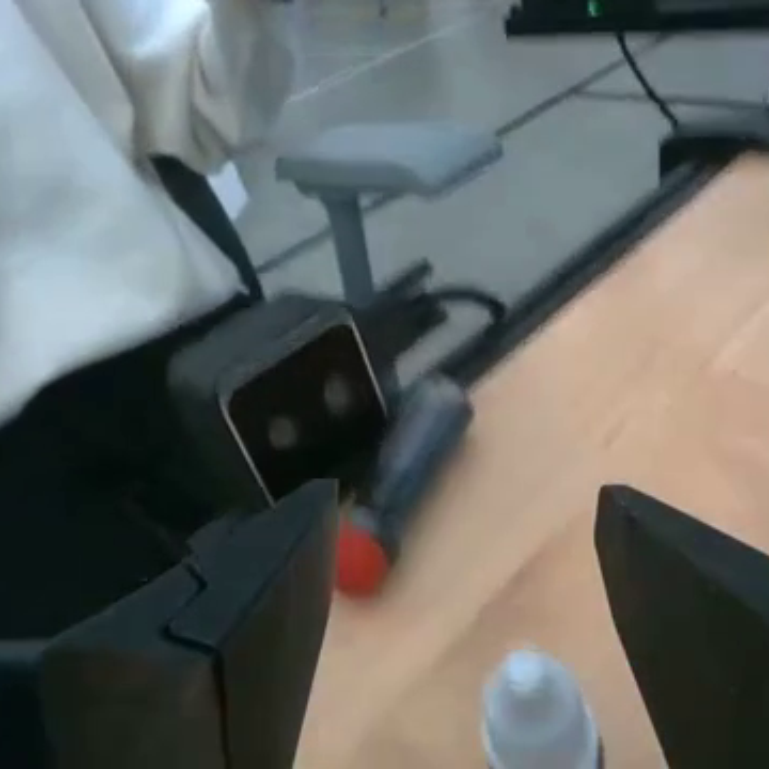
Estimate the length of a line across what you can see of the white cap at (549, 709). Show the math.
Physical size ≈ 1.5 cm
Edge pixels: (485, 709), (586, 709)
Size in the image = 586 - 485 = 101 px
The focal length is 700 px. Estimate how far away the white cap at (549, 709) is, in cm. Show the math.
Depth = focal length · physical size / size in the image = 700 · 1.5 / 101 = 10.4 cm
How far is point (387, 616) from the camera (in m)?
0.16
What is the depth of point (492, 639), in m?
0.15
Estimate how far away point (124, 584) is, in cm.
52.4
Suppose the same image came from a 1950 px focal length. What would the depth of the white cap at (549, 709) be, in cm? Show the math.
Depth = focal length · physical size / size in the image = 1950 · 1.5 / 101 = 29.0 cm
